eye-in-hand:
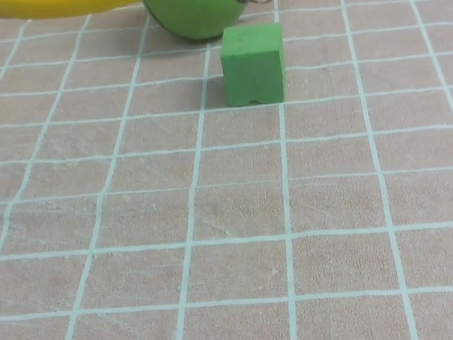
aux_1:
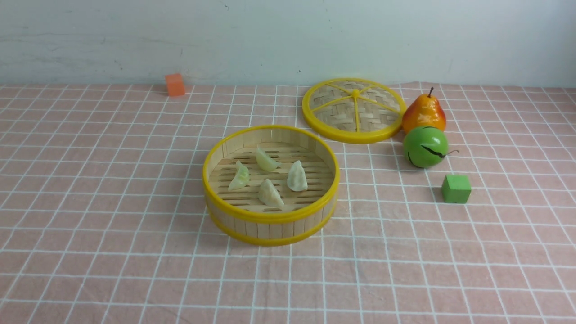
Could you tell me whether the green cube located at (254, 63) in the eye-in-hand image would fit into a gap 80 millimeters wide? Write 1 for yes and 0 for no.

1

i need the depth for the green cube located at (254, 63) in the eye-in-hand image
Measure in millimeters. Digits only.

390

